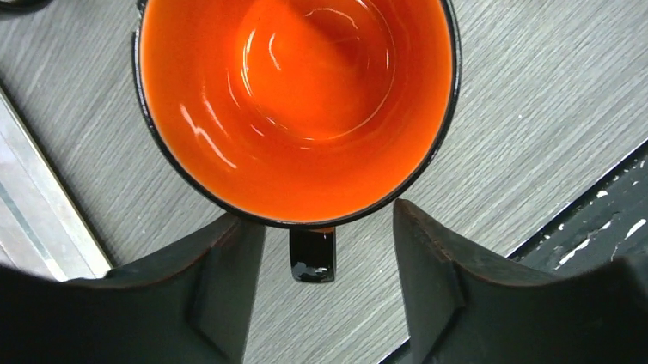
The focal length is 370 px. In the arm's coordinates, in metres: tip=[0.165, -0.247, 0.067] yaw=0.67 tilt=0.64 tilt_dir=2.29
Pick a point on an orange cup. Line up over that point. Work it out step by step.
Orange cup: at (297, 46)
Where the gripper would land: (327, 204)
Offset right in the picture ~ -0.013 m
Offset up in the picture ~ 0.063 m
Picture right, in the arm's axes = (cos(yaw), sin(yaw)) = (cos(0.67), sin(0.67)) = (0.784, 0.621)
Picture up, in the arm's axes = (-sin(yaw), cos(yaw)) = (-0.621, 0.784)
Move = offset right * picture right + offset up * picture up = -0.013 * (0.784, 0.621) + 0.063 * (-0.621, 0.784) = (-0.049, 0.041) m
Goal = tip + move = (0.165, -0.247) + (-0.049, 0.041) = (0.116, -0.206) m
Length of the move = sqrt((-0.049)**2 + 0.041**2) = 0.064 m
Lined up already (within 0.02 m)? 0.064 >= 0.02, so no
